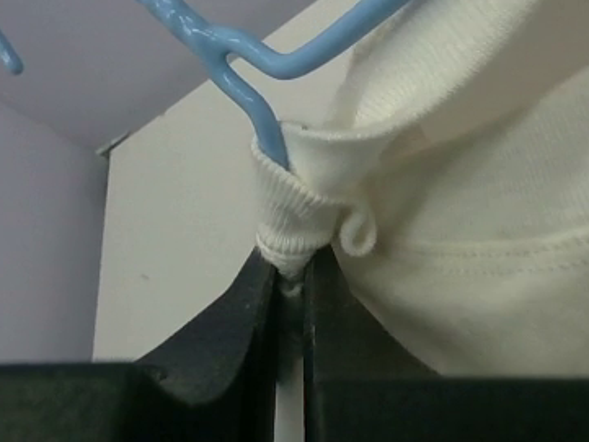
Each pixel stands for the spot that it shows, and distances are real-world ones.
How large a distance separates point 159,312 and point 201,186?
0.13m

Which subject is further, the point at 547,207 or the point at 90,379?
the point at 547,207

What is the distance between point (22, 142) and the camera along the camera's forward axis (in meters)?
0.74

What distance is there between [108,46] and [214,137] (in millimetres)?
168

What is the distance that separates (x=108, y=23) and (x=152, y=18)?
0.05 metres

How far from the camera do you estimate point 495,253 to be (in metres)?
0.18

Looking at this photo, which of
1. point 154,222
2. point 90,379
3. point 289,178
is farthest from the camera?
point 154,222

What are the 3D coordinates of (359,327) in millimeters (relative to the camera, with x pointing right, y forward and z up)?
(10, 96, -16)

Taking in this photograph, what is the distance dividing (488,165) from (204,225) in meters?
0.45

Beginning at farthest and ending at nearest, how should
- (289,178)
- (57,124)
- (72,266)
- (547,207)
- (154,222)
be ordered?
(57,124) > (72,266) > (154,222) > (547,207) > (289,178)

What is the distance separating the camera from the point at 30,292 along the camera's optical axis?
657 mm

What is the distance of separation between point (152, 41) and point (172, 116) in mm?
85

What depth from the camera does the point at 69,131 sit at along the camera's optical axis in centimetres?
78.9

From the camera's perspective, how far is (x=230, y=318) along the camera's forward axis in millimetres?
98

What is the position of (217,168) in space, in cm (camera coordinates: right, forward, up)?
(-7.4, 62.0, 5.1)

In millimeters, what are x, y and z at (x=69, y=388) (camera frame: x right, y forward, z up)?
(-14, 40, -10)

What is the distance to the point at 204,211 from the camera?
0.60 metres

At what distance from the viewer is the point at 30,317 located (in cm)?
64.6

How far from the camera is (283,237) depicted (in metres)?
0.13

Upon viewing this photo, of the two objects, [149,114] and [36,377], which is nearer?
[36,377]

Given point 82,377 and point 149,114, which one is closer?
point 82,377

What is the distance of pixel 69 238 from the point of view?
730mm

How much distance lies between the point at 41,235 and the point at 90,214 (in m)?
0.08
